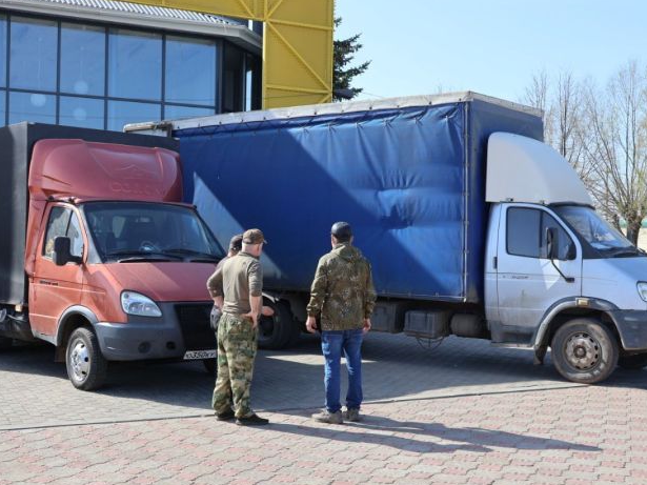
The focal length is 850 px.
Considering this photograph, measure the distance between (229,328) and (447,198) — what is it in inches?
167

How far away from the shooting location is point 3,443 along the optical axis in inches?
275

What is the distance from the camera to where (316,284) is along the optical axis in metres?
7.79

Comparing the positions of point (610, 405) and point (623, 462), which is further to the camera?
point (610, 405)

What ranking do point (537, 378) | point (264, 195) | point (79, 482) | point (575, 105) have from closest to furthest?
point (79, 482), point (537, 378), point (264, 195), point (575, 105)

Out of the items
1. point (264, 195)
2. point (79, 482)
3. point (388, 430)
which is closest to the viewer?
point (79, 482)

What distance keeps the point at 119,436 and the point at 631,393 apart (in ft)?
19.0

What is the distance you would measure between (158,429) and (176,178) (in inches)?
168

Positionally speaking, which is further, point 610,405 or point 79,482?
point 610,405

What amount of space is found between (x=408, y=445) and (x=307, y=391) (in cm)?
260

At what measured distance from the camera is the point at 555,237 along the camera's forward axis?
10.5 meters

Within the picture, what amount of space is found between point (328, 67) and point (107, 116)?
602 cm

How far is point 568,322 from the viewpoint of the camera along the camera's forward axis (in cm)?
1038

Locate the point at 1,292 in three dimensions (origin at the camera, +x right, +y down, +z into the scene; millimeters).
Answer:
(-4050, 635, 10739)

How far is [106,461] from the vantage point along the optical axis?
6515 mm

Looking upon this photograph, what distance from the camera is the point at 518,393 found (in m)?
9.59

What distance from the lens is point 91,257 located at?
9381 mm

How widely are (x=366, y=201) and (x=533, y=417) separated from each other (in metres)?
4.33

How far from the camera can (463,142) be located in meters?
10.7

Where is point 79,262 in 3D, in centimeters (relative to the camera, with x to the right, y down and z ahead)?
(-269, 22, 940)

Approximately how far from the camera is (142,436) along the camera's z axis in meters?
7.33

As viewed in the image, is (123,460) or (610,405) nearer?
(123,460)

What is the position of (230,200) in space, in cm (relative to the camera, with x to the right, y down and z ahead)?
(-146, -66, 1342)
